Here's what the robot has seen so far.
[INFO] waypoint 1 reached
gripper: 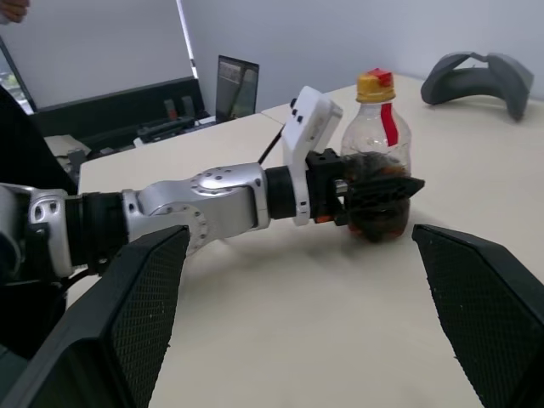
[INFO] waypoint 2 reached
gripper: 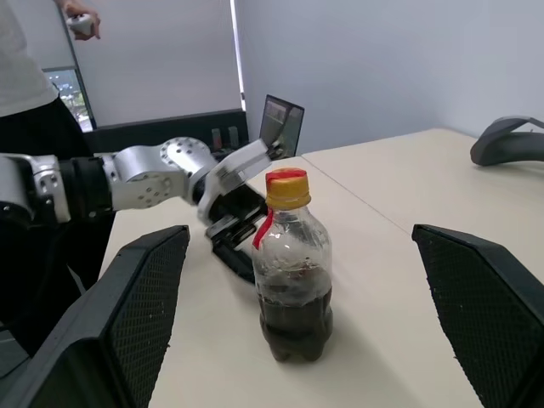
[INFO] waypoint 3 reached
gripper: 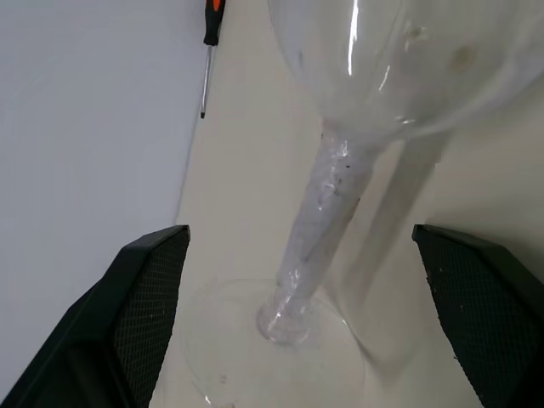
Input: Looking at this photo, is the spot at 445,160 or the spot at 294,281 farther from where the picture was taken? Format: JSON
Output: {"answer": "spot at 294,281"}
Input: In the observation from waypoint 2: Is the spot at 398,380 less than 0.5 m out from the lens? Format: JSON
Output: {"answer": true}
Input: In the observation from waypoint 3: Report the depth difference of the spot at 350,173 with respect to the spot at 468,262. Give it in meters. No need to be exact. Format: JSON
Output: {"answer_m": 0.02}
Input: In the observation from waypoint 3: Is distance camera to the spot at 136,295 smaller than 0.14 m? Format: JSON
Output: {"answer": true}
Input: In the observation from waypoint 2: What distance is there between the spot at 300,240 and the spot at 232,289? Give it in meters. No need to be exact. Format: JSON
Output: {"answer_m": 0.14}
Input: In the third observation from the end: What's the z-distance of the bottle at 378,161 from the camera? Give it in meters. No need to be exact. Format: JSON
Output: {"answer_m": 0.30}
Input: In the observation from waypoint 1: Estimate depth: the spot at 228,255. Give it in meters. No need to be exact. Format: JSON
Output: {"answer_m": 0.36}
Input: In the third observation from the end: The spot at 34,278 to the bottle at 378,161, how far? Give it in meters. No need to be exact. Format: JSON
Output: {"answer_m": 0.29}
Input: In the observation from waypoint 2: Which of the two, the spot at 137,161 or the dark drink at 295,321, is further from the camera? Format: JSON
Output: {"answer": "spot at 137,161"}
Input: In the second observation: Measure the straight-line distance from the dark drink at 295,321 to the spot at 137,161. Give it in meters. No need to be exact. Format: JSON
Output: {"answer_m": 0.21}
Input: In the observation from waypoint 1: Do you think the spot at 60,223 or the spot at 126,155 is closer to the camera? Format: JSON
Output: {"answer": "spot at 60,223"}
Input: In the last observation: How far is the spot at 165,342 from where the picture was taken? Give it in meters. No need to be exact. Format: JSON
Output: {"answer_m": 0.08}
